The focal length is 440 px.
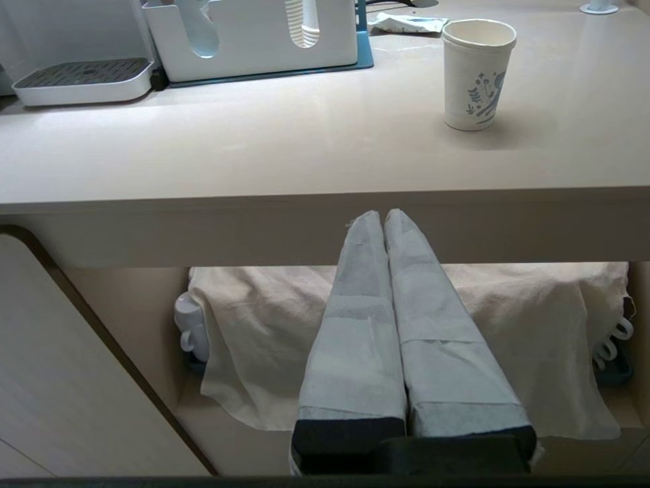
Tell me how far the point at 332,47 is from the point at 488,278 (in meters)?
0.417

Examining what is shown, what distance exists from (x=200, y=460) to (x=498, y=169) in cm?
82.3

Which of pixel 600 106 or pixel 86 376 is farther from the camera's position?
pixel 86 376

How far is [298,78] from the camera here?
2.010 ft

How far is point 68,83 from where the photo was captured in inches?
24.37

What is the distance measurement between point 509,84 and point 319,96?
0.774 feet

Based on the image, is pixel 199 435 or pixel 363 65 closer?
pixel 363 65

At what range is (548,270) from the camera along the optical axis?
650mm

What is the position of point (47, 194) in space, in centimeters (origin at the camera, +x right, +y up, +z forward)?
(-28.1, 5.0, 45.7)

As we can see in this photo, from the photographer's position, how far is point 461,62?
16.19 inches

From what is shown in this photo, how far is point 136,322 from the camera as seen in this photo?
67.5 cm

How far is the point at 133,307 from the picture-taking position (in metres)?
0.671

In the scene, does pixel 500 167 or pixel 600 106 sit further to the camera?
pixel 600 106

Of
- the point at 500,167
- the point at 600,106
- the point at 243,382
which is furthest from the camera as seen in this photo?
the point at 243,382

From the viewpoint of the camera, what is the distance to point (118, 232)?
0.470 m

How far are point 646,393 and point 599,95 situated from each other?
486mm

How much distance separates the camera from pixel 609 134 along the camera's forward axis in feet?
1.388

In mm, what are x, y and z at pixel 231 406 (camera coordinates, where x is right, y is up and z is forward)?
(-165, -289, 784)

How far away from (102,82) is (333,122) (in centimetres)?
33.4

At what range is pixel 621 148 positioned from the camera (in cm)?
40.3

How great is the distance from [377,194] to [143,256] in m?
0.272

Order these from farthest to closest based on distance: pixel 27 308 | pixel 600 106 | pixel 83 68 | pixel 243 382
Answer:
pixel 243 382 → pixel 83 68 → pixel 27 308 → pixel 600 106

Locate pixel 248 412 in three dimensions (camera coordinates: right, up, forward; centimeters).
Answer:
(-13.5, -29.7, 77.7)
